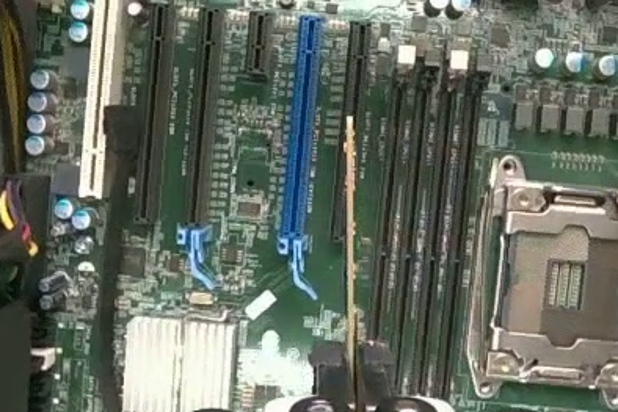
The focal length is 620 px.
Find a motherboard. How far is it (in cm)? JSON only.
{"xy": [541, 85], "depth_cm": 25.8}
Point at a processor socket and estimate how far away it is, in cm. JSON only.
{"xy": [567, 320], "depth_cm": 25.9}
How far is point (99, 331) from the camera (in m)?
0.26
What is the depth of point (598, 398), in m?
0.26
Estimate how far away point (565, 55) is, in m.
0.26
